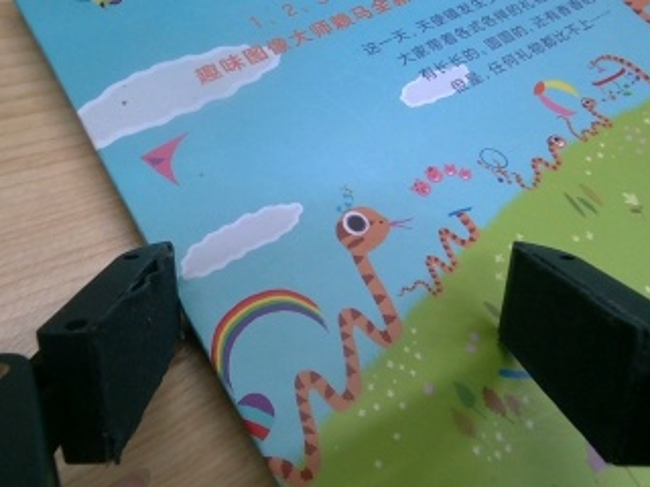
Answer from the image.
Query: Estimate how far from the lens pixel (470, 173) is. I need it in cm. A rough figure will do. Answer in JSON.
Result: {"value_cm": 11}
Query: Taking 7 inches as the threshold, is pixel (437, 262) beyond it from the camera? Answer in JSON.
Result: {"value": false}
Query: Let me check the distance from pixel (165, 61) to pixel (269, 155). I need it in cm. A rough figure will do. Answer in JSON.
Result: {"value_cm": 4}
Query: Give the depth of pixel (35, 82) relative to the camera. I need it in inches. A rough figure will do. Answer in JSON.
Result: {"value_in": 5}
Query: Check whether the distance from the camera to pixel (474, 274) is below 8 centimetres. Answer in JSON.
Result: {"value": false}
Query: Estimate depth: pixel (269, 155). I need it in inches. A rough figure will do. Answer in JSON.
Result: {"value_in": 4}
